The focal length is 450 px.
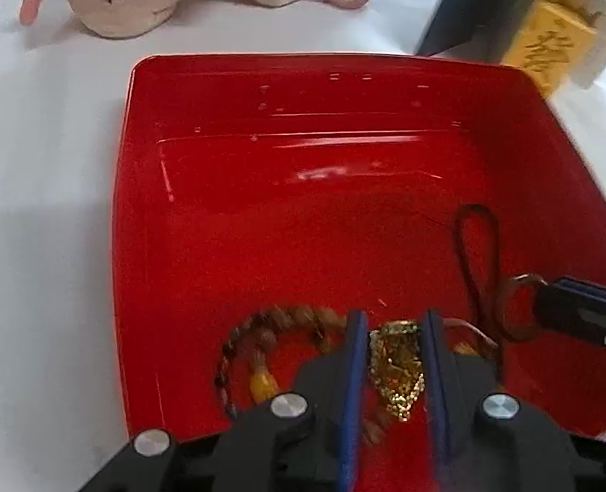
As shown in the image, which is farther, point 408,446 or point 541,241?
point 541,241

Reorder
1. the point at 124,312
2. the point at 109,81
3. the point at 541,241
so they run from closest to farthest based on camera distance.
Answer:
the point at 124,312, the point at 541,241, the point at 109,81

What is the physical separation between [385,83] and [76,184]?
0.653 feet

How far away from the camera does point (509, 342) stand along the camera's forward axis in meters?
0.235

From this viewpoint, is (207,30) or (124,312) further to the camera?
(207,30)

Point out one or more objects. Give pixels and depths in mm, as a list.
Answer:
- red tin [153,204]: 245 mm

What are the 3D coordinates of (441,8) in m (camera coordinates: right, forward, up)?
(0.101, 0.297, 0.185)

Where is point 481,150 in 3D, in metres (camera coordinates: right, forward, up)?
(0.129, 0.301, 0.070)

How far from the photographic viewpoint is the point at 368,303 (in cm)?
23.6

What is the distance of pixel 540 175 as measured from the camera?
25.7 centimetres

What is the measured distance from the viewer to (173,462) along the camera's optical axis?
72mm

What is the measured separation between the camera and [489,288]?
249mm

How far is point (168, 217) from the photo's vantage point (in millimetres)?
244

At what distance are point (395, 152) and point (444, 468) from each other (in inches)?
9.70

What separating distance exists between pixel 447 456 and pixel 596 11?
40.3cm

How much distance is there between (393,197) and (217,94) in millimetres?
124

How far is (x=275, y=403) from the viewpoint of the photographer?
0.282ft

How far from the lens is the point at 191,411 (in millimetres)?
196
